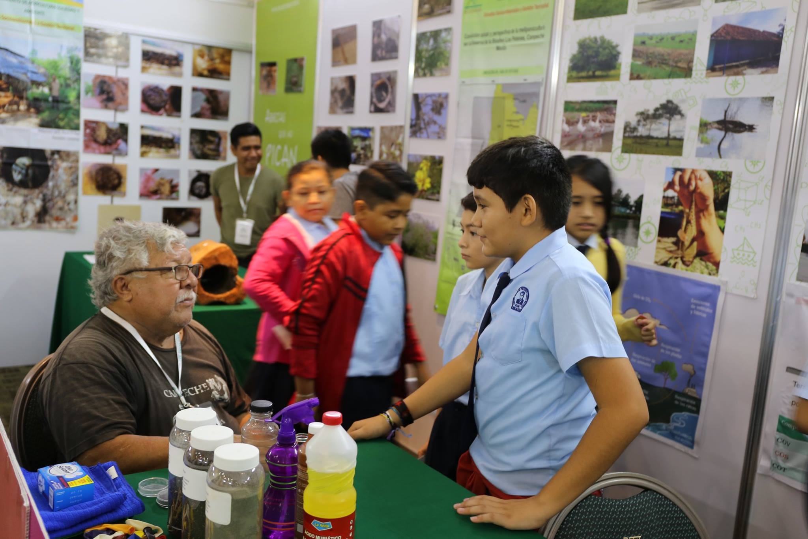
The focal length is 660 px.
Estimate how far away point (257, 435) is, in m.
1.333
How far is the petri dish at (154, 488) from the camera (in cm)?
141.4
